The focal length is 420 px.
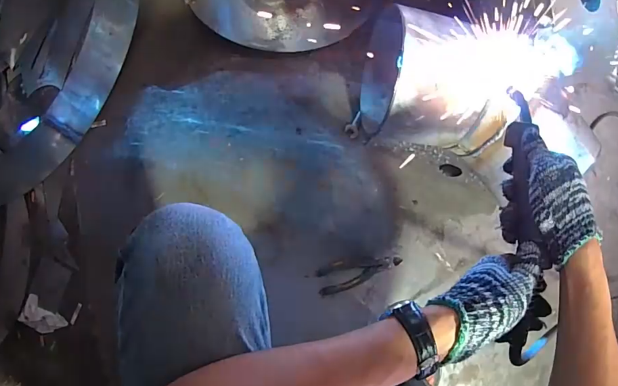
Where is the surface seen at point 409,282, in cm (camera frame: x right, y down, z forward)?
(20.0, 17.9, 79.9)

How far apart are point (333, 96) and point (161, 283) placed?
0.620 metres

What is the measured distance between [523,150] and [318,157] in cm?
45.6

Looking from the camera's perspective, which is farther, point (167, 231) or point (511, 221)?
point (511, 221)

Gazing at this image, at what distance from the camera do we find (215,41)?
2.636 feet

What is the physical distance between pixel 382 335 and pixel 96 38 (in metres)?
0.772

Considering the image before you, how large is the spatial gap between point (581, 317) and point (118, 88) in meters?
0.851

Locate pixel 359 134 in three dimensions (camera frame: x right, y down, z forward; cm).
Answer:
(9.9, -11.8, 82.2)

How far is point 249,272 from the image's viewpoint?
32.8 centimetres

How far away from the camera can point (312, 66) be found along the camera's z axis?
2.729ft

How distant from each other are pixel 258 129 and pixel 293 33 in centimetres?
21.9

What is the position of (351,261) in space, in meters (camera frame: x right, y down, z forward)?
(0.082, 0.132, 0.792)

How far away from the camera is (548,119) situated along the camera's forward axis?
1.714ft

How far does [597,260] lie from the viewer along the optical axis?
322mm

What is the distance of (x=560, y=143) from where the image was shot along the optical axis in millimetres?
522

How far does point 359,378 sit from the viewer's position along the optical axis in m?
0.285

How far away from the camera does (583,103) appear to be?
3.239 feet

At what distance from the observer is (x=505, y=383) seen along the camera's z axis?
0.820 metres

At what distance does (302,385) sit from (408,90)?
0.392 m
